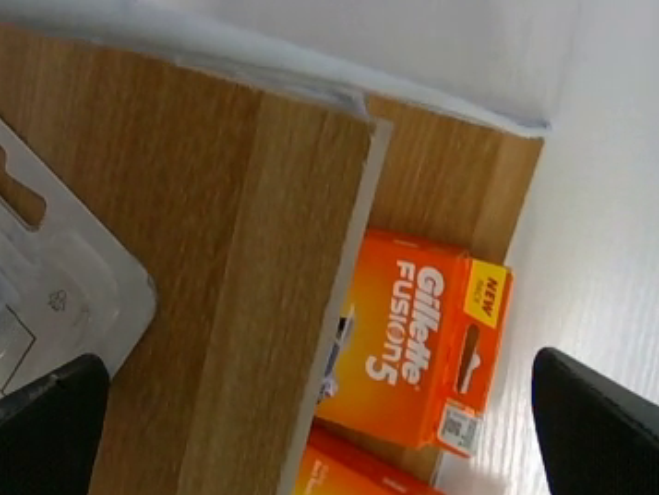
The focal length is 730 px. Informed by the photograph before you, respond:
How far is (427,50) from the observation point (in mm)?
370

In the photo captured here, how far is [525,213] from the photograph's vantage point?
14.21 inches

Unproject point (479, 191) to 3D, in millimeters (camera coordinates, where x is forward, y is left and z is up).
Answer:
(356, -73, 27)

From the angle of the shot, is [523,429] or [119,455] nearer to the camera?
[119,455]

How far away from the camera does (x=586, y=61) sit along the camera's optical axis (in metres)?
0.342

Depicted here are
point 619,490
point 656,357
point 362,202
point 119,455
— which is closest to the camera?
point 619,490

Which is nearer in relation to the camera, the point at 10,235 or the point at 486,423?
the point at 10,235

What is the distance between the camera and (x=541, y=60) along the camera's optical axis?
350 millimetres

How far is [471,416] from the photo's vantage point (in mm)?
350

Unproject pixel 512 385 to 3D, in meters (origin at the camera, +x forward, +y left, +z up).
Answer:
(0.375, -0.095, -0.072)

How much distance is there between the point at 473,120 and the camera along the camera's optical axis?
1.159 ft

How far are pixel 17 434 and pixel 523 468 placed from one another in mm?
323

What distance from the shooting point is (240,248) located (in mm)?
134

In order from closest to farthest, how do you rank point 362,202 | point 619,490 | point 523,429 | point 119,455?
point 619,490
point 362,202
point 119,455
point 523,429

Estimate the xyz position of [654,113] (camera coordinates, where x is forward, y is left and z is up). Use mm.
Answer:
(334, -149, 61)

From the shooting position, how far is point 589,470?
0.377 ft

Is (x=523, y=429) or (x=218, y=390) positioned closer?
(x=218, y=390)

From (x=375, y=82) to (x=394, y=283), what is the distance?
10.6cm

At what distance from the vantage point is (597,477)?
0.365ft

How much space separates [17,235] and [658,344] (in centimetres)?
29.9

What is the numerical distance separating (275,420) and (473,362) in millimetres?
227

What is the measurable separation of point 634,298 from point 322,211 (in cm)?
26.6

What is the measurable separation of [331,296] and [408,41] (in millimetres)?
272
